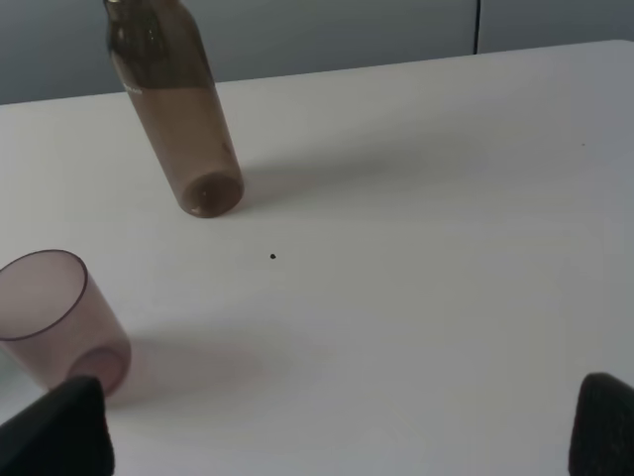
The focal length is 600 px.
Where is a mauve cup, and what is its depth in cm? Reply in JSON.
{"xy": [62, 332], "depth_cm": 33.3}
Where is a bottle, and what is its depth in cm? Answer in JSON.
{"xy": [155, 44], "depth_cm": 40.1}
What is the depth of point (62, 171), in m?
0.58
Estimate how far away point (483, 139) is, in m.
0.55
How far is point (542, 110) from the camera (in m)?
0.57
